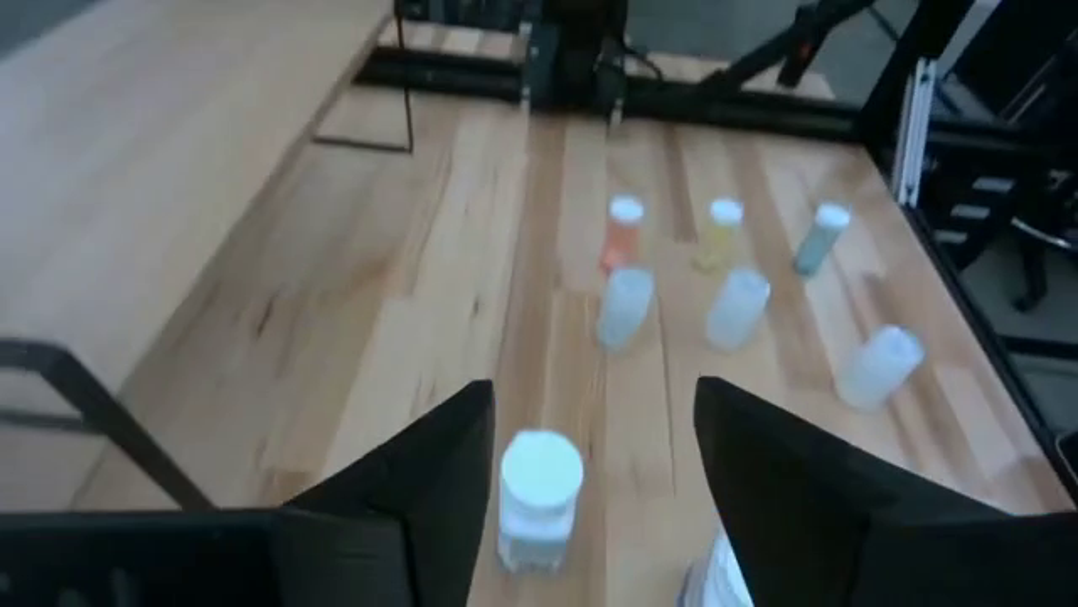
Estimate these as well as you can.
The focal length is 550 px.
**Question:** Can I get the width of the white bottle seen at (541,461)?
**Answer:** 0.035m.

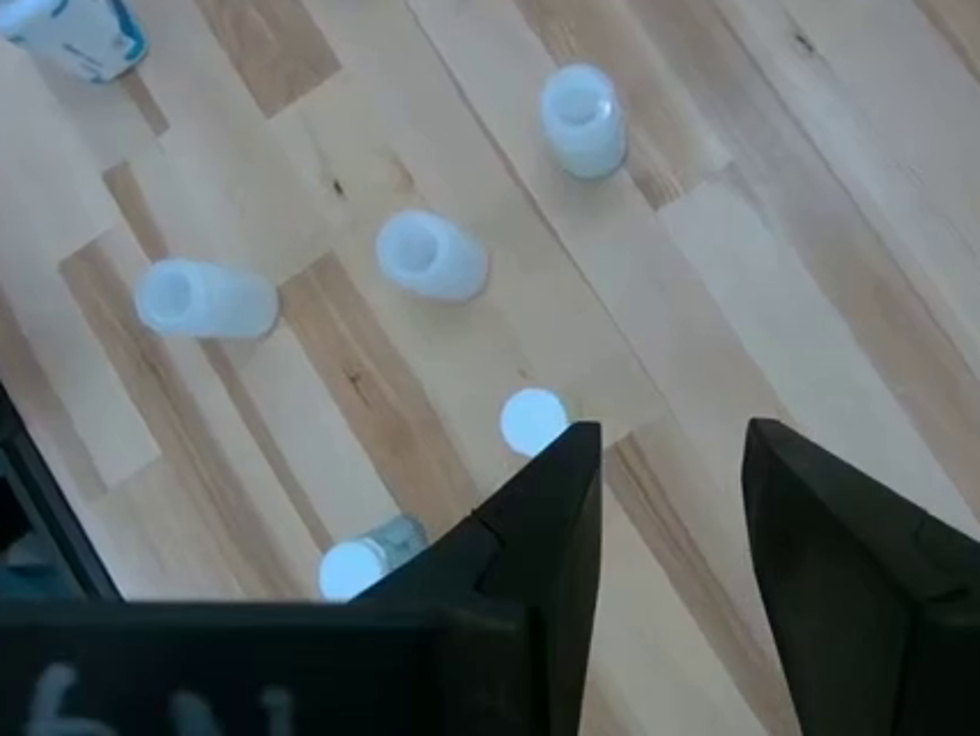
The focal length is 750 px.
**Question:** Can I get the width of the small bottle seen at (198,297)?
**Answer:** 0.032m.

